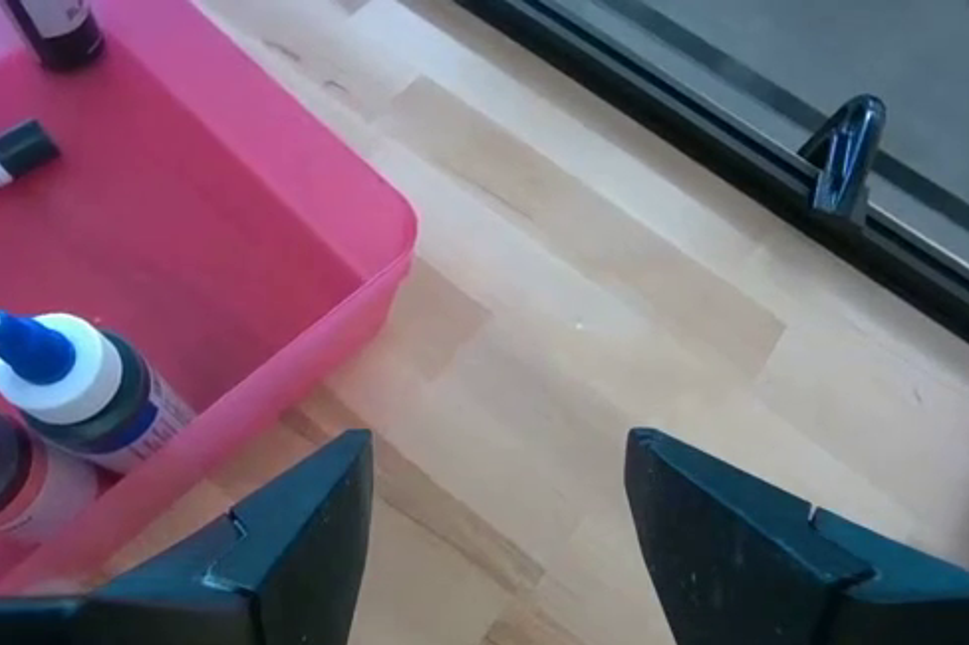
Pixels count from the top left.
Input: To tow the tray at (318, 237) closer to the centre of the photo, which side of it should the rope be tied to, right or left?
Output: Right.
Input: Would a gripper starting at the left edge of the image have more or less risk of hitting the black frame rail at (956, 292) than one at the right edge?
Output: Less.
